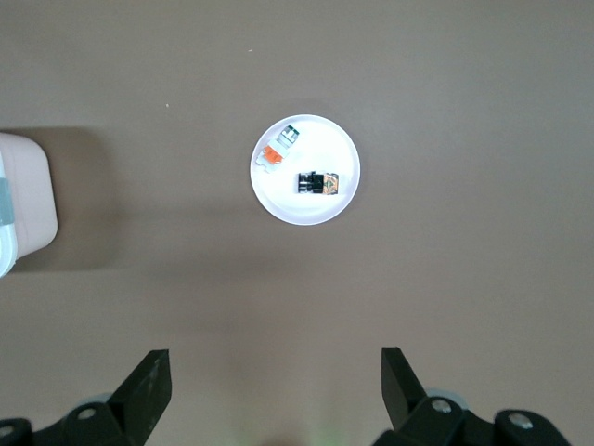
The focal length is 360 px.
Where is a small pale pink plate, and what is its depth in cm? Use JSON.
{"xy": [297, 207], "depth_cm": 62.9}
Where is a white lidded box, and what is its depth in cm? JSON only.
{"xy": [23, 205], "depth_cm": 54.2}
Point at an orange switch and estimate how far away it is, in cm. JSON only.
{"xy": [273, 155], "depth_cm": 59.0}
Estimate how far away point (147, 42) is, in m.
0.591
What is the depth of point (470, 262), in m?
0.640
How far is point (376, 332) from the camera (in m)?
0.668
